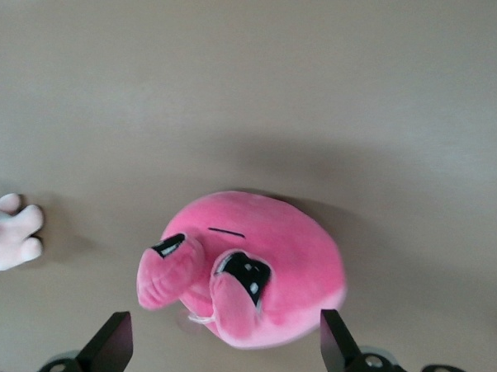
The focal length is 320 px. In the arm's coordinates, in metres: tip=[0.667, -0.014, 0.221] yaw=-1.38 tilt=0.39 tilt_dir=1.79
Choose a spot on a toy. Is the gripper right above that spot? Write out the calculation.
Toy: pixel (255, 270)
Going straight down, the gripper lands at: (268, 271)
Error right in the picture ≈ -0.006 m
Error up in the picture ≈ 0.003 m
Picture right, in the arm's axes = (cos(yaw), sin(yaw)) = (cos(-1.38), sin(-1.38)) = (0.190, -0.982)
Picture up, in the arm's axes = (-sin(yaw), cos(yaw)) = (0.982, 0.190)
Move = error right × picture right + error up × picture up = -0.006 × (0.190, -0.982) + 0.003 × (0.982, 0.190) = (0.002, 0.006) m
Goal = tip + move = (0.667, -0.014) + (0.002, 0.006) = (0.669, -0.008) m
Distance to move = √(0.002² + 0.006²) = 0.006 m
Lined up (within 0.02 m)? 0.006 < 0.02, so yes
